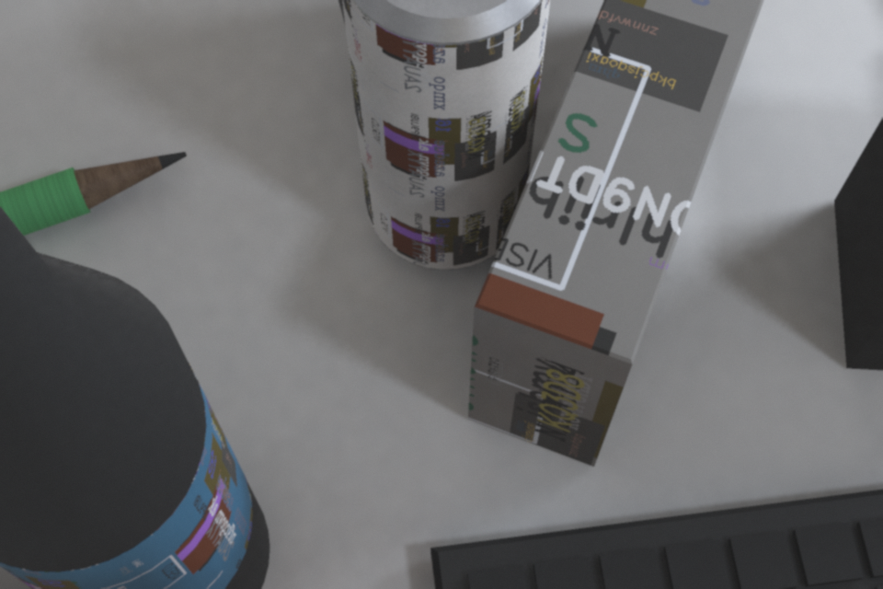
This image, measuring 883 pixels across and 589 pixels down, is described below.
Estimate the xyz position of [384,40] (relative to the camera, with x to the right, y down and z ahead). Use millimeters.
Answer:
(-14, -61, 312)

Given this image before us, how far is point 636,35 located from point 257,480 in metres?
0.174

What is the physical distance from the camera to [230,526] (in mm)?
321

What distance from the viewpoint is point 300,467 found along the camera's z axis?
1.303 ft

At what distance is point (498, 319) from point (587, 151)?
0.173 ft

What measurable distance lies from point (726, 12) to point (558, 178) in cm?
7.1

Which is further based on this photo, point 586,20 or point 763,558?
point 586,20

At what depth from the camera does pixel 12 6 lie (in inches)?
18.41

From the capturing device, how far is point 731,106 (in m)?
0.450

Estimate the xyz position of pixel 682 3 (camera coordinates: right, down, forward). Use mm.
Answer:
(67, -81, 360)

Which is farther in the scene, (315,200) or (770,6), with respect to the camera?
(770,6)

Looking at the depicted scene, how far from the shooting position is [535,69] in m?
0.340

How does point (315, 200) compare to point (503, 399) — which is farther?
point (315, 200)

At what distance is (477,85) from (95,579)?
148 mm

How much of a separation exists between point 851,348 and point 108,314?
252 millimetres

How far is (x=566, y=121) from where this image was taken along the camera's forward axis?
0.344m

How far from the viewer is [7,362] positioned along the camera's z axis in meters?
0.211

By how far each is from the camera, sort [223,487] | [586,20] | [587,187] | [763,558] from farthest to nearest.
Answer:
1. [586,20]
2. [763,558]
3. [587,187]
4. [223,487]

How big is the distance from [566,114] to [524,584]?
132mm

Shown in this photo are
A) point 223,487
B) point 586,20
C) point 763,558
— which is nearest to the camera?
point 223,487

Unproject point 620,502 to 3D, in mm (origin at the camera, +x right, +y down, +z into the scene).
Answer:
(54, 63, 393)

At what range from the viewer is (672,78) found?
34.9 centimetres

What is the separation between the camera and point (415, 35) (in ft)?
1.002
